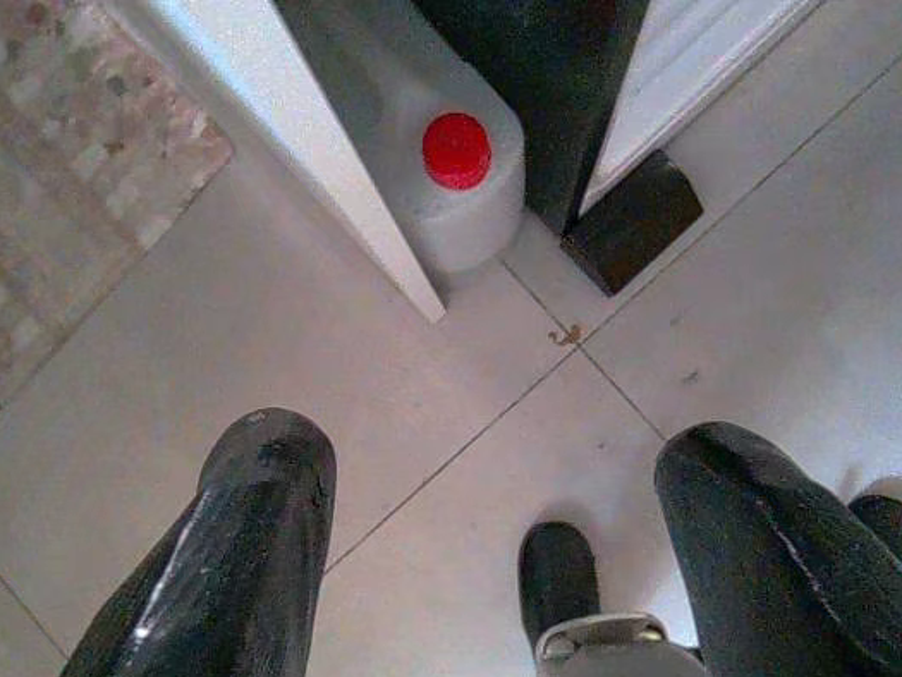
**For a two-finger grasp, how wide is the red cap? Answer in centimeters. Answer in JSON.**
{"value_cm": 4.4}

